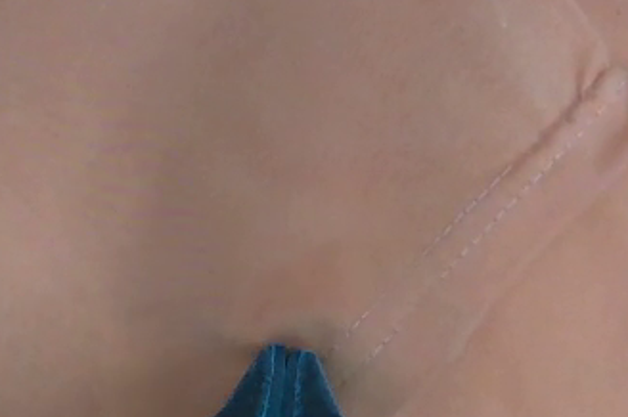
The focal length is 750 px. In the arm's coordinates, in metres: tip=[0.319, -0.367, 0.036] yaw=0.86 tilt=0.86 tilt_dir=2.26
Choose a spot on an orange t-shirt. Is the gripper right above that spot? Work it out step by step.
Orange t-shirt: at (527, 121)
Where the gripper would land: (281, 361)
Offset right in the image: about 0.056 m
Offset up in the image: about 0.053 m
Image right, in the arm's axes = (cos(yaw), sin(yaw)) = (cos(0.86), sin(0.86)) = (0.652, 0.758)
Image up, in the arm's axes = (-sin(yaw), cos(yaw)) = (-0.758, 0.652)
Move = offset right * image right + offset up * image up = 0.056 * (0.652, 0.758) + 0.053 * (-0.758, 0.652) = (-0.004, 0.077) m
Goal = tip + move = (0.319, -0.367) + (-0.004, 0.077) = (0.315, -0.290) m
Distance to move = sqrt((-0.004)^2 + 0.077^2) = 0.077 m
Lined up (within 0.02 m)? 0.077 >= 0.02, so no
